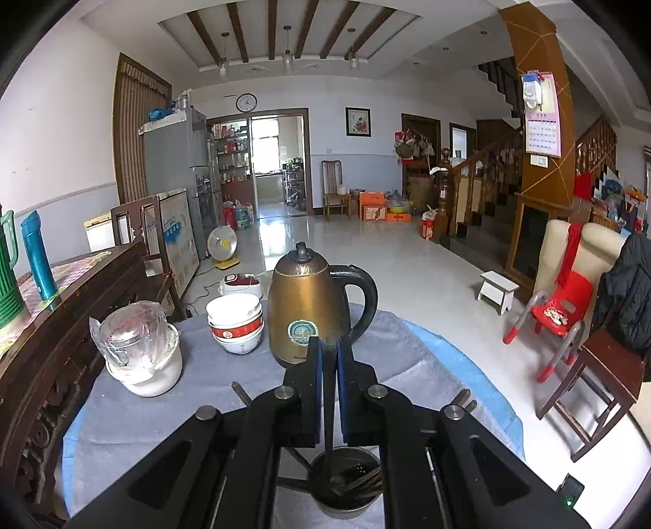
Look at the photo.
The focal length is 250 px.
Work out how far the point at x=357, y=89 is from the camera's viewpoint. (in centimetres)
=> It's about 365.6 centimetres away.
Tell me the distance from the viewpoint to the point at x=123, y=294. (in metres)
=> The camera is 0.601 metres from the point at x=123, y=294.
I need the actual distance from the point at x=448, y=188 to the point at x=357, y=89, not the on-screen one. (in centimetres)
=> Roughly 277.7 centimetres in a straight line.
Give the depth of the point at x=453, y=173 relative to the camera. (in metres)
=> Close to 2.512 metres.
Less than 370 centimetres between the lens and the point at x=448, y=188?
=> yes
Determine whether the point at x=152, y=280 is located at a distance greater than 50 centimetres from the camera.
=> yes
